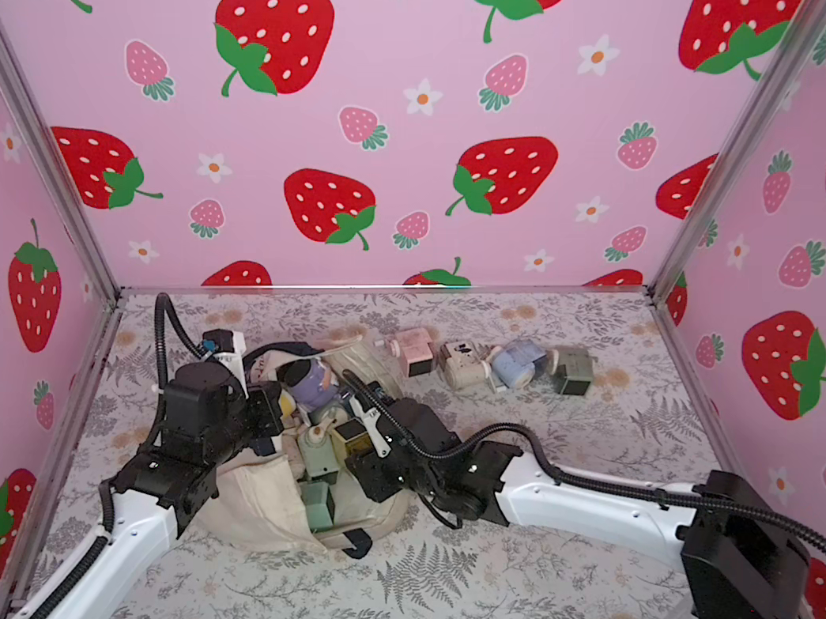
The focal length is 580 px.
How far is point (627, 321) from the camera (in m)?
1.191
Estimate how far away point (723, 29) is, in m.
0.874
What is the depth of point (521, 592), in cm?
84.6
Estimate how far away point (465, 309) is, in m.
1.213
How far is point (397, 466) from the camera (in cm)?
72.4
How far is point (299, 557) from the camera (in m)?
0.880
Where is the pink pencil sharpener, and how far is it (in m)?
(415, 343), 1.076 m
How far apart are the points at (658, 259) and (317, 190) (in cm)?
73.5
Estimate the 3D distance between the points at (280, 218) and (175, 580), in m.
0.672
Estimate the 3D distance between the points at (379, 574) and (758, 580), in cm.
52.7
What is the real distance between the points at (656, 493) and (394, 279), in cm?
82.7
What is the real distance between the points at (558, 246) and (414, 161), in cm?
36.9
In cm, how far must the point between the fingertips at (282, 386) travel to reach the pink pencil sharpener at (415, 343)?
34.3
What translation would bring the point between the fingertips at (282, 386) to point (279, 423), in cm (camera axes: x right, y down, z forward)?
0.9, 3.8, -10.1
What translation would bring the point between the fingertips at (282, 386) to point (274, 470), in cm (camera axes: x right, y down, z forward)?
-0.2, 10.4, -6.8
